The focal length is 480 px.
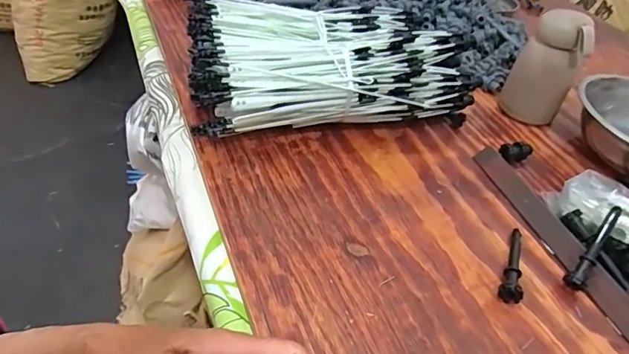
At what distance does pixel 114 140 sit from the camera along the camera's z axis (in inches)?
70.95

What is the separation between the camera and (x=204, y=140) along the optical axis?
0.564 meters

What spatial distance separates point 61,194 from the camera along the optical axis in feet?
5.045

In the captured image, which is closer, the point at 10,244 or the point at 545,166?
the point at 545,166

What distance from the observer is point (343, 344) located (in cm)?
39.2

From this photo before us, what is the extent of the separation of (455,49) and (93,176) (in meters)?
1.357

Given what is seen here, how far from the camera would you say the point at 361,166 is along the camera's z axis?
56.8cm

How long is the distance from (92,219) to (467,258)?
1328 mm

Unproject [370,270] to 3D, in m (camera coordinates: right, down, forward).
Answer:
(0.053, 0.089, 0.452)

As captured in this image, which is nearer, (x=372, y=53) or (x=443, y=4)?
(x=372, y=53)

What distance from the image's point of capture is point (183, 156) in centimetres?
57.4

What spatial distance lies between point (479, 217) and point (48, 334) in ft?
1.365

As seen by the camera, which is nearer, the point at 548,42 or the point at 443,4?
the point at 548,42

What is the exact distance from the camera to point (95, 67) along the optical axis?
7.012 ft

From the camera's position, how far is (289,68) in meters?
0.539

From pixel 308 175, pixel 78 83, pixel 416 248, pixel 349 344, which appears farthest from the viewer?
pixel 78 83

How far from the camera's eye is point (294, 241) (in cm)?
46.6

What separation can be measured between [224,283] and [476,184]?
0.315m

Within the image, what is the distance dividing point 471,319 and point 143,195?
29.58 inches

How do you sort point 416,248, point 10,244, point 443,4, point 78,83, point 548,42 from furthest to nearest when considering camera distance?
point 78,83 → point 10,244 → point 443,4 → point 548,42 → point 416,248

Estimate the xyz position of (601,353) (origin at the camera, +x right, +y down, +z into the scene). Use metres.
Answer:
(0.249, 0.154, 0.414)

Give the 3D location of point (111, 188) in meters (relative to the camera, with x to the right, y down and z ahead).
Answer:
(-0.659, 0.037, 1.546)

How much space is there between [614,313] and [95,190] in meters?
1.482
